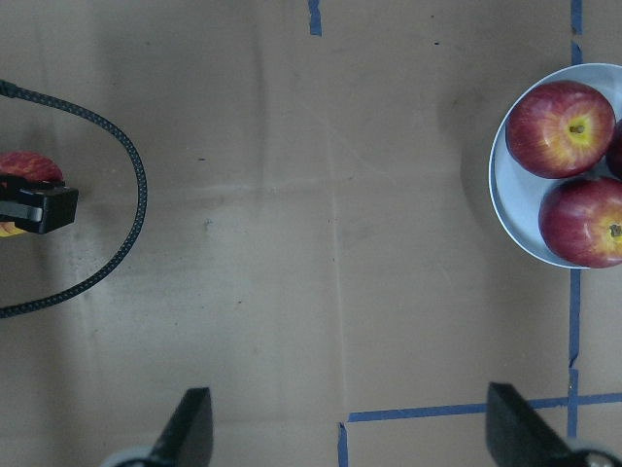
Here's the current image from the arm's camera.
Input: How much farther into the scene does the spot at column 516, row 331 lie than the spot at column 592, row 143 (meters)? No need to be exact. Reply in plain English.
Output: Measured from the camera, the spot at column 516, row 331 sits behind the spot at column 592, row 143 by 0.09 m.
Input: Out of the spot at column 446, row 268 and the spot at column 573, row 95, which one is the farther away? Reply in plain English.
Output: Of the spot at column 446, row 268 and the spot at column 573, row 95, the one farther from the camera is the spot at column 446, row 268.
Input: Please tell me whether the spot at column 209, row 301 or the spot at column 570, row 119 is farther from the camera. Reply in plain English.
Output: Out of the spot at column 209, row 301 and the spot at column 570, row 119, the one further from the camera is the spot at column 209, row 301.
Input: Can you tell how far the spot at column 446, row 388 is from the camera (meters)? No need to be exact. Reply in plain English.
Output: Measured from the camera, the spot at column 446, row 388 is 0.46 m away.
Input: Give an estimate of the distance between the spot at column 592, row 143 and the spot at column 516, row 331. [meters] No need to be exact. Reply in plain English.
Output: The straight-line distance between the spot at column 592, row 143 and the spot at column 516, row 331 is 0.19 m.
